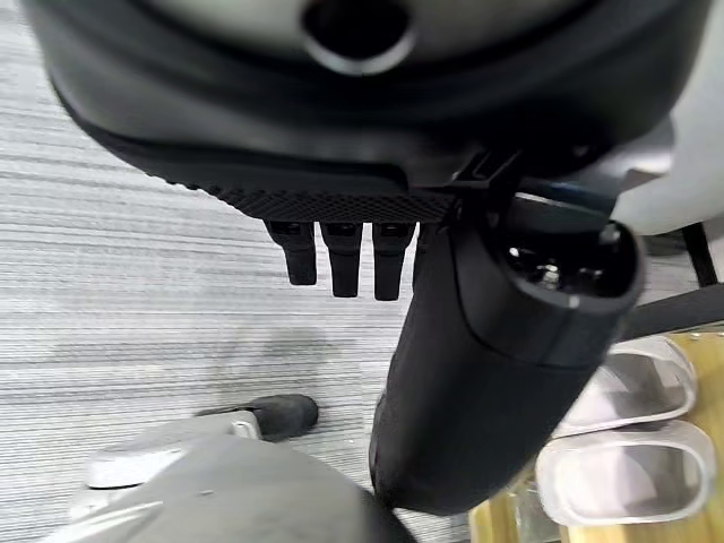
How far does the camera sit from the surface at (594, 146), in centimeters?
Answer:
4.8 cm.
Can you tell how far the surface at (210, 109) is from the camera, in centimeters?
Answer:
4.7 cm.
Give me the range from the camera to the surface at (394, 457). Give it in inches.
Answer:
2.7 in.
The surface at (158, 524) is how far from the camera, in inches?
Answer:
4.2 in.
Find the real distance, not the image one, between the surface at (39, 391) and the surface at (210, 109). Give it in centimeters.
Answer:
61.0 cm.
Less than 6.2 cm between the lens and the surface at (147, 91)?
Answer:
Yes.
